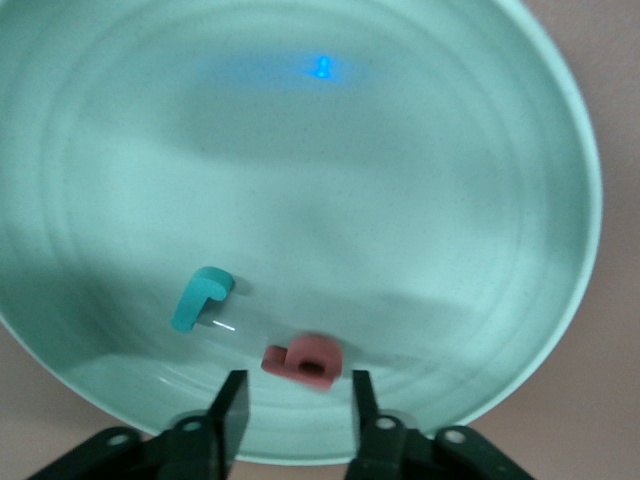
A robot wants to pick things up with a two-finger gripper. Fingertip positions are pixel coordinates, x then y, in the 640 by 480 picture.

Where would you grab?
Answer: [[157, 270], [233, 321]]

